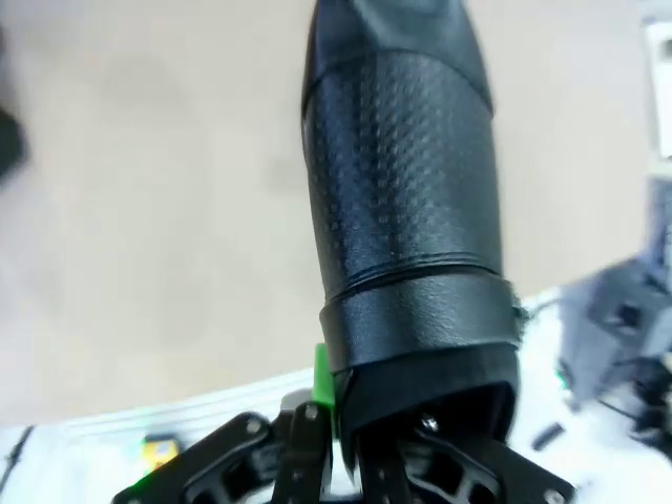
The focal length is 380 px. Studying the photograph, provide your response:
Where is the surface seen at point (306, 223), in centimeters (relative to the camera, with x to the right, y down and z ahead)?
(-2.7, -3.3, 34.4)

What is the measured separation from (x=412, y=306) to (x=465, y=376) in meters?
0.02

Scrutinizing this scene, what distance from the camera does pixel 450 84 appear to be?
0.349 feet

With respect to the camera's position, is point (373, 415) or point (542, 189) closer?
point (373, 415)

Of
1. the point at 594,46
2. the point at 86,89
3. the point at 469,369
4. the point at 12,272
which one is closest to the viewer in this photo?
the point at 469,369

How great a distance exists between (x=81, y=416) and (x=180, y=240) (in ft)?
1.09

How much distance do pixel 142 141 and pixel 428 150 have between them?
10.95 inches

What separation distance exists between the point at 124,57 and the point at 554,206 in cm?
44.6

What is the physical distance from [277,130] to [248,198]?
6.5 cm

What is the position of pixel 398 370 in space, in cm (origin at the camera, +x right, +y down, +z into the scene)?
(1.6, 2.9, 9.7)

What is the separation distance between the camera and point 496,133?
1.070 feet

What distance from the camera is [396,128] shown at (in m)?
0.10

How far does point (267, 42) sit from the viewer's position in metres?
0.27

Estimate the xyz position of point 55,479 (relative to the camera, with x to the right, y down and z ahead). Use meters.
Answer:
(-0.682, 0.533, 0.630)

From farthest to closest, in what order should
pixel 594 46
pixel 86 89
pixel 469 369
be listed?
pixel 594 46, pixel 86 89, pixel 469 369

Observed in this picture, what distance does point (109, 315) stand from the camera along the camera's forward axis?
36.0cm

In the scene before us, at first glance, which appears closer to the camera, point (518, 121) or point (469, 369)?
point (469, 369)

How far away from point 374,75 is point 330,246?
5.4 centimetres

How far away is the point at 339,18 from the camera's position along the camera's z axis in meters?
0.11

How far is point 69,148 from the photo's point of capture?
0.915 ft

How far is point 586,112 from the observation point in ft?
1.06

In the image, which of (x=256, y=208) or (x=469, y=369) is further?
(x=256, y=208)

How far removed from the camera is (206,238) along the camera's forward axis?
0.34 meters
